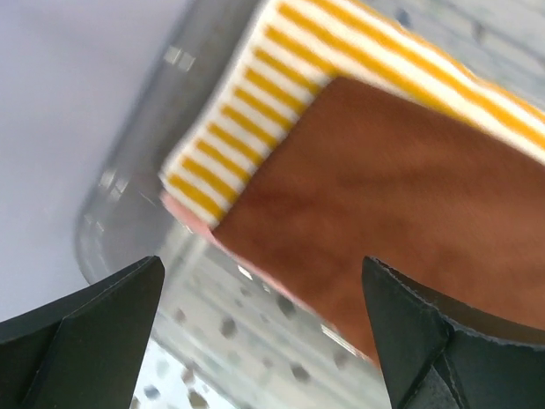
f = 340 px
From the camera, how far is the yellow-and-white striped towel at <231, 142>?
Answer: 24.6 cm
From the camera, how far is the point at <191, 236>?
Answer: 31.8 cm
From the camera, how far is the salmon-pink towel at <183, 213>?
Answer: 26.4 cm
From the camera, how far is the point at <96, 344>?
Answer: 9.4 cm
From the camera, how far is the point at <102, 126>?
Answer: 20.1 cm
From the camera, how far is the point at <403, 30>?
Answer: 22.3 cm
